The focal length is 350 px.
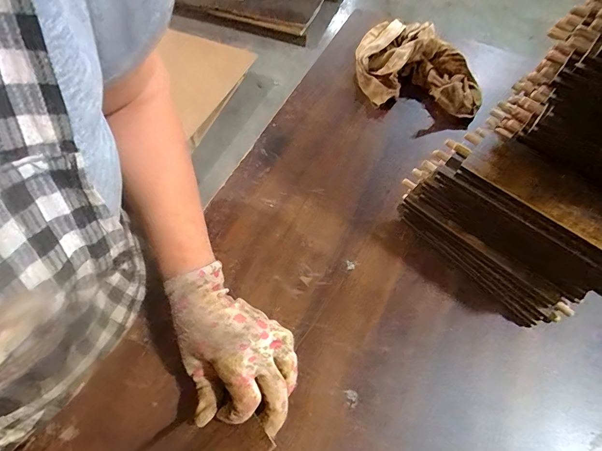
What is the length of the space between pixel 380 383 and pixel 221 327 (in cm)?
16.6

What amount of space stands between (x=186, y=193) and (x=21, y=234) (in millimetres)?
175

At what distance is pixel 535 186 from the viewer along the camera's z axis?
31.5cm

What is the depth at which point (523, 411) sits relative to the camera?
0.337 metres

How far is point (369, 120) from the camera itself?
1.708 ft

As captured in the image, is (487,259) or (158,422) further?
(487,259)

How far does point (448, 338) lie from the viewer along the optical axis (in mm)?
371

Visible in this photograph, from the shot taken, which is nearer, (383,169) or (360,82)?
(383,169)

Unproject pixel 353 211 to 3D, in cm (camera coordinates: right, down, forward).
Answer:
(6.7, -1.8, 44.6)

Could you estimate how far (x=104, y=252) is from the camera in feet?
0.731

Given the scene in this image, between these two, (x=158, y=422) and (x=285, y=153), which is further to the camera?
(x=285, y=153)

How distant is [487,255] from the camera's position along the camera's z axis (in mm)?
369

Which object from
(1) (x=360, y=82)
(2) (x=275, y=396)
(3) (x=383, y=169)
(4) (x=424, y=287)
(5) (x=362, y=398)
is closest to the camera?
(2) (x=275, y=396)

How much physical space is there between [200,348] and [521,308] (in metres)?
0.319

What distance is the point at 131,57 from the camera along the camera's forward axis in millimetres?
261

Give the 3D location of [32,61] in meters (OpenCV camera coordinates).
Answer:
(-0.116, -0.071, 0.153)

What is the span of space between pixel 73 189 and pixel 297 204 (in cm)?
28.6

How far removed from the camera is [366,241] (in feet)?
1.384

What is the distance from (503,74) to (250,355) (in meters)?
0.604

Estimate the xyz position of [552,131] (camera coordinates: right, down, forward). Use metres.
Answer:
(0.222, -0.084, 0.314)

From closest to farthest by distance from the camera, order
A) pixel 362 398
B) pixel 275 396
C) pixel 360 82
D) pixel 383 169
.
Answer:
pixel 275 396 < pixel 362 398 < pixel 383 169 < pixel 360 82

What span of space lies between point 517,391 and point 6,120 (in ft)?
1.446

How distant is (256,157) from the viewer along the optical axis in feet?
1.587
